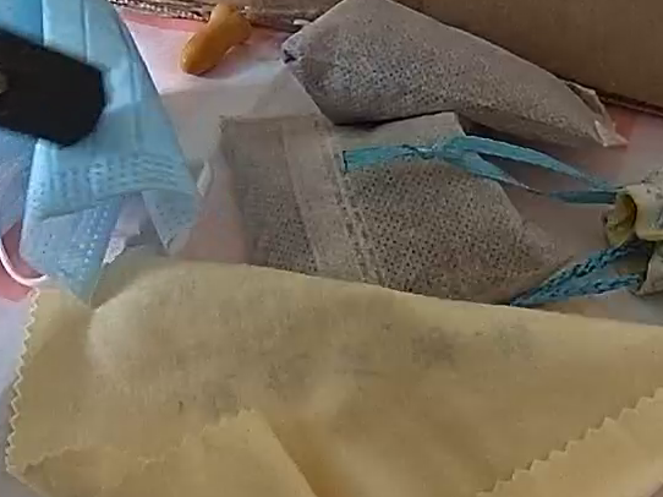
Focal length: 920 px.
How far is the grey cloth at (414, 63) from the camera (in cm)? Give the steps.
Real span ≈ 6.5 cm
Edge pixels: (283, 50), (558, 79)
Apparent span = √((558 − 283)² + (79 − 50)²) = 277 px
Distance = focal length × real span ÷ apparent span = 920 × 6.5 ÷ 277 = 21.6 cm
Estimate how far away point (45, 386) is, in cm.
16.3
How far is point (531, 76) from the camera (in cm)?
20.3
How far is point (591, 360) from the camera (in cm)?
15.6
